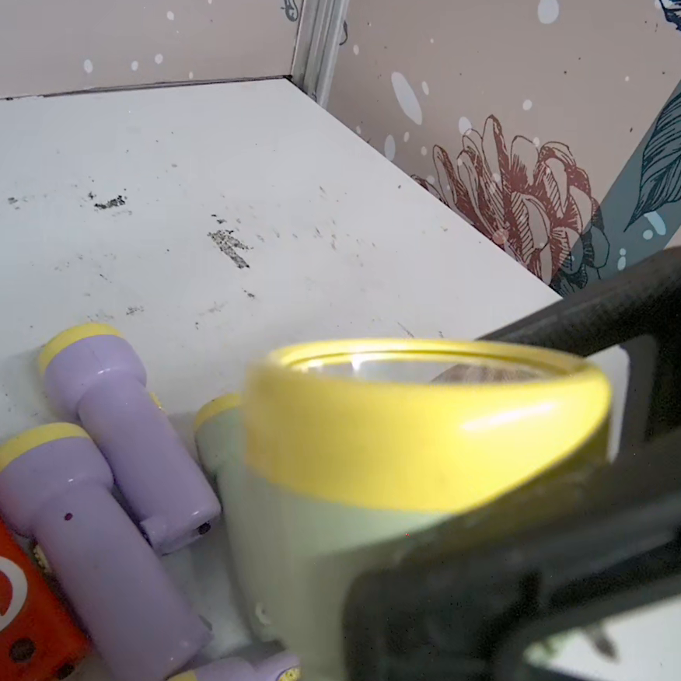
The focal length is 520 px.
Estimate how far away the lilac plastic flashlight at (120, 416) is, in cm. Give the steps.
Actual span ≈ 12.4 cm
Edge pixels: (61, 333), (203, 533)
Span in the image = √((203 - 61)² + (533 - 333)²) = 245 px
Depth = focal length · actual span / span in the image = 520 · 12.4 / 245 = 26.3 cm
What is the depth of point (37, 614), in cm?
20.8
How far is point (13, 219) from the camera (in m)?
0.366
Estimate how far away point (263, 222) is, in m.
0.471
